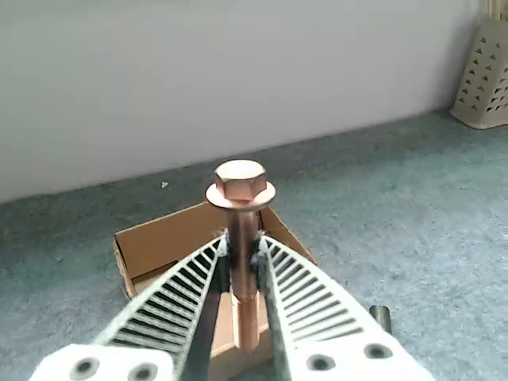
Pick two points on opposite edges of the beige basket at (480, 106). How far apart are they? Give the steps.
Actual size ≈ 14.8 cm
Edge pixels: (479, 30), (479, 128)
Size in pixels = 128 − 30 = 98 px
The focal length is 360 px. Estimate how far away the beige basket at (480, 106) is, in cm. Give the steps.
Depth = focal length × actual size ÷ size in pixels = 360 × 14.8 ÷ 98 = 54.4 cm
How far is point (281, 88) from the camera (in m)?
0.50
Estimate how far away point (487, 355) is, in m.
0.30
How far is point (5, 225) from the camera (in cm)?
42.4
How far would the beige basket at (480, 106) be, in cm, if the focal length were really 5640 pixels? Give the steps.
Depth = focal length × actual size ÷ size in pixels = 5640 × 14.8 ÷ 98 = 851.8 cm
